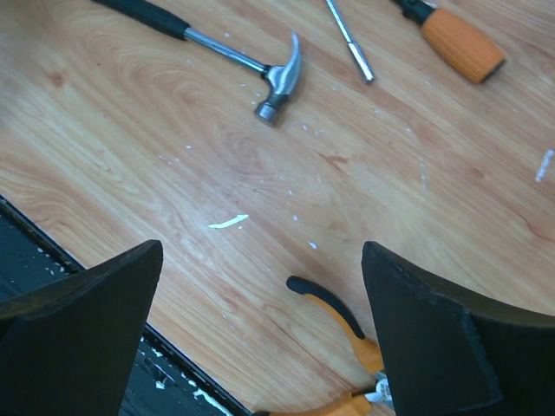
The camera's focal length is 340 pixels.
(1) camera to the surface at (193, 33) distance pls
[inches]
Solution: Close to 11.1in.
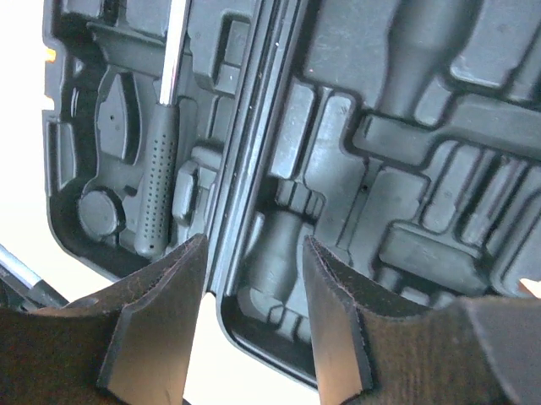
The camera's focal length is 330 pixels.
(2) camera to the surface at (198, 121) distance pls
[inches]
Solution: Close to 8.4in.
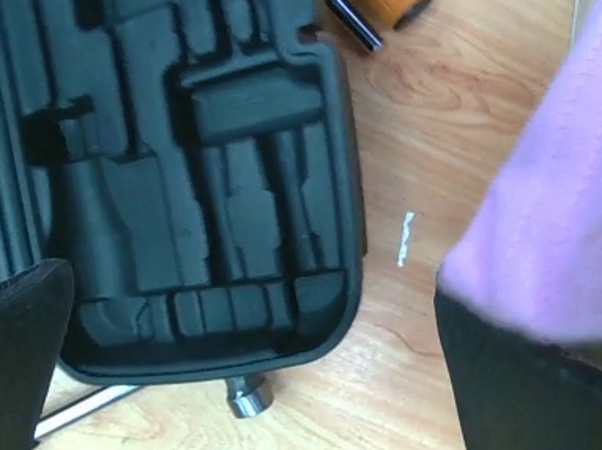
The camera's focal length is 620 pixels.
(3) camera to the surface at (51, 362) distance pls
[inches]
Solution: Close to 5.5in.
